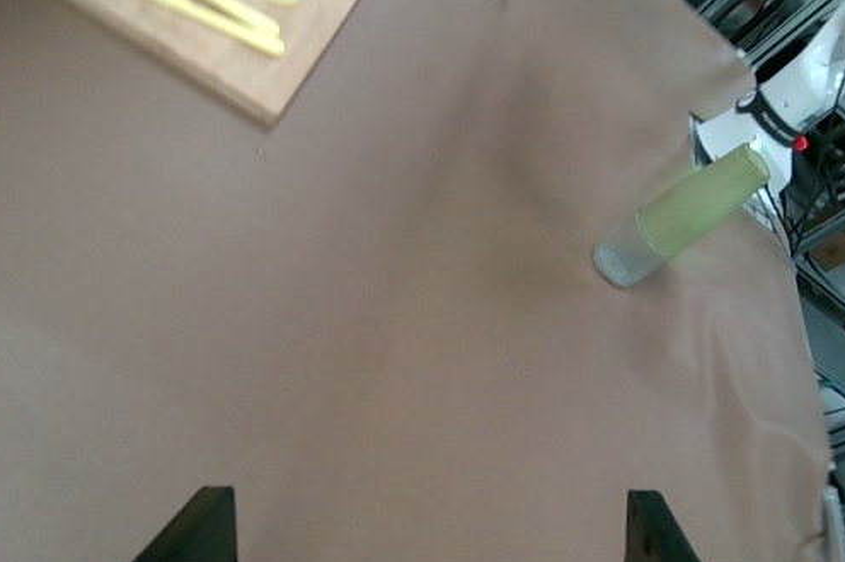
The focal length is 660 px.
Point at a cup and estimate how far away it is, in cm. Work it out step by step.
Pixel: (711, 193)
Endpoints: (600, 273), (761, 158)
Apparent size = √((761 - 600)² + (273 - 158)²) = 198 px
Physical size ≈ 23.6 cm
Depth = focal length · physical size / apparent size = 660 · 23.6 / 198 = 78.7 cm
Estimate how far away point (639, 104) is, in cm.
120.6
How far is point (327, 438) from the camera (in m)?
0.505
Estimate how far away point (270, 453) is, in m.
0.473
